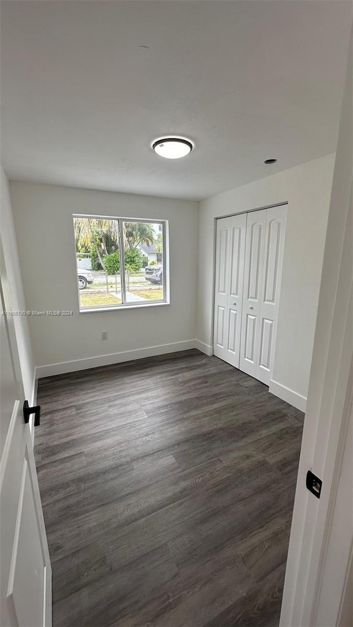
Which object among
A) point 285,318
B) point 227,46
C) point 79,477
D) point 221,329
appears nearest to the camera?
point 227,46

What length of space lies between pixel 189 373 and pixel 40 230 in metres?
2.55

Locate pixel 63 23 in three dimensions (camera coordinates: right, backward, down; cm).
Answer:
(-42, -94, -107)

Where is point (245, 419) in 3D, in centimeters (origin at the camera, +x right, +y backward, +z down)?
(66, -247, 103)

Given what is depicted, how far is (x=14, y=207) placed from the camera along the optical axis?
2.85 metres

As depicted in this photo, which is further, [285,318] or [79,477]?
[285,318]

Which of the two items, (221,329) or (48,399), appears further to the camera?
(221,329)

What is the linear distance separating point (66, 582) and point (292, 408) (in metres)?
2.25

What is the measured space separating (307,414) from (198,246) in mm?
3506

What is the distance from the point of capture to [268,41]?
1013mm

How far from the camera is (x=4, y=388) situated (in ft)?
2.35

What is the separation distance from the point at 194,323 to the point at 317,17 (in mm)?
3595

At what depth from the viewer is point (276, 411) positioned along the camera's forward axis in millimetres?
2594

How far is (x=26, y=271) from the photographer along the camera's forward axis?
119 inches

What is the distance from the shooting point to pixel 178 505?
1618mm

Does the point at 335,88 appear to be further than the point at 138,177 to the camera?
No

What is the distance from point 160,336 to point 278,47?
341 cm

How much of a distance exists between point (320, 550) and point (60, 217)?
350 centimetres

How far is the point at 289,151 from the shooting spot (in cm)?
204

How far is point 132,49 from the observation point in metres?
1.05

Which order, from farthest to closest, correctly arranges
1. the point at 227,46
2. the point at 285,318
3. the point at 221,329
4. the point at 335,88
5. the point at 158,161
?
the point at 221,329 > the point at 285,318 > the point at 158,161 > the point at 335,88 > the point at 227,46

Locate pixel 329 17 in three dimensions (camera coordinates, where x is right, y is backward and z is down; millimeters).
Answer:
(545, -912, -1056)

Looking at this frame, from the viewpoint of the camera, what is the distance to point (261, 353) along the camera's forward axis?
10.3 ft
